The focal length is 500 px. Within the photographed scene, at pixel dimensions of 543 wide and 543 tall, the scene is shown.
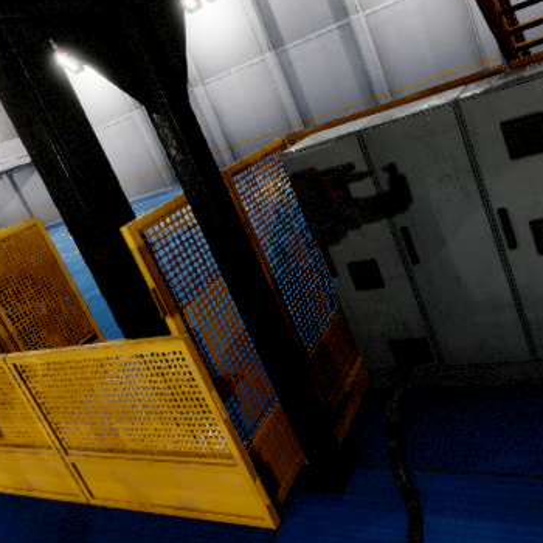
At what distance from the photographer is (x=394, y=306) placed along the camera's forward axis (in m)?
3.90

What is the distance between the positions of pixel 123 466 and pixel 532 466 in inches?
118

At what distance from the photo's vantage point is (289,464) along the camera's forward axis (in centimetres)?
399

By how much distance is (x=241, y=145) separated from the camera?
2197 centimetres

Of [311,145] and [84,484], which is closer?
[311,145]

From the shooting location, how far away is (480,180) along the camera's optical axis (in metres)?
3.10

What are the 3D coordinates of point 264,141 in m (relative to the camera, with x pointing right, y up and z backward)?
(-0.25, 5.78, -21.30)

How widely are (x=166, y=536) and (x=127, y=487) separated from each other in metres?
0.56

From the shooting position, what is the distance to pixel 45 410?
14.8 feet

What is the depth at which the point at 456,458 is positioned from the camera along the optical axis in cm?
345

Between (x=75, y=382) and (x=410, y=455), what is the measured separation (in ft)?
8.21

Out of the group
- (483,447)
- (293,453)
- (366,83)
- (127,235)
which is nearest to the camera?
(127,235)

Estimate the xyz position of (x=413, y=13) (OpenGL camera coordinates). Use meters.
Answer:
(4.96, 9.05, -15.67)

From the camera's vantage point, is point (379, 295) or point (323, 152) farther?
point (379, 295)

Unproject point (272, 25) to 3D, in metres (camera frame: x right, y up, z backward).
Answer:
(0.03, 9.77, -18.43)

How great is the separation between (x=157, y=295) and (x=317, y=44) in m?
17.4

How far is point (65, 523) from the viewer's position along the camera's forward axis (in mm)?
4778

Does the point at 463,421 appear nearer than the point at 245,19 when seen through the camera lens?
Yes

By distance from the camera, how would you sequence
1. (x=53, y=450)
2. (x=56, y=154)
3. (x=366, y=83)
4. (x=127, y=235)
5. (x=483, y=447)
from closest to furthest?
(x=127, y=235), (x=483, y=447), (x=56, y=154), (x=53, y=450), (x=366, y=83)

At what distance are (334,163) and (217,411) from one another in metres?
1.82

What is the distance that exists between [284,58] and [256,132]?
3.59 metres

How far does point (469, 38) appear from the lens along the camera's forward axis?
599 inches

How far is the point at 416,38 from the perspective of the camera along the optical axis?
52.6 feet
